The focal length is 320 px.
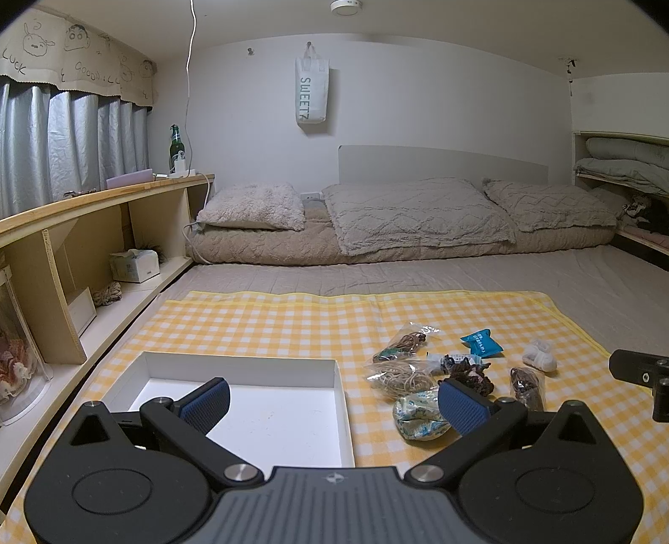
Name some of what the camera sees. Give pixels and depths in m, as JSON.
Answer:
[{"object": "glossy blue packet", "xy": [481, 341], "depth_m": 0.527}, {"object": "shallow white box", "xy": [267, 370], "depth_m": 0.445}, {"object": "yellow-and-white checked cloth", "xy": [292, 320], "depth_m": 0.675}, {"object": "small white sock", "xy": [539, 358], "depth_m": 0.446}, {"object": "mottled blue-white pouch", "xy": [419, 418], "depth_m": 0.340}]

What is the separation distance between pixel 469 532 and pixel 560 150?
198.8 centimetres

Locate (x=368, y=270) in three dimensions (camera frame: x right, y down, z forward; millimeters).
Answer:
(106, -5, 993)

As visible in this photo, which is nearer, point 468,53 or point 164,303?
point 164,303

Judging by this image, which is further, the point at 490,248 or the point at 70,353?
the point at 490,248

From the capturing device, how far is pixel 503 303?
0.713 metres

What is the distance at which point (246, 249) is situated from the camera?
1.027 meters

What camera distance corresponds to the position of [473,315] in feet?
2.176

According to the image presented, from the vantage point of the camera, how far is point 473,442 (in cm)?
6.6

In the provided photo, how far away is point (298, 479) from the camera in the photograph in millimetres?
55

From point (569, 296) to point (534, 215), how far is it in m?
0.537

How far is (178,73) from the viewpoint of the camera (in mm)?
1135

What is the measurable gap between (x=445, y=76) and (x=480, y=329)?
125.5 centimetres

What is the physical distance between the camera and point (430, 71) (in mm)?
1223

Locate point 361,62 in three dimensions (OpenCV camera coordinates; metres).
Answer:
(0.117, -0.955, 1.199)

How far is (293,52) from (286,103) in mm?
257

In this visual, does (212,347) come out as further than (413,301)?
No

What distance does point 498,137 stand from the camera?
1343mm
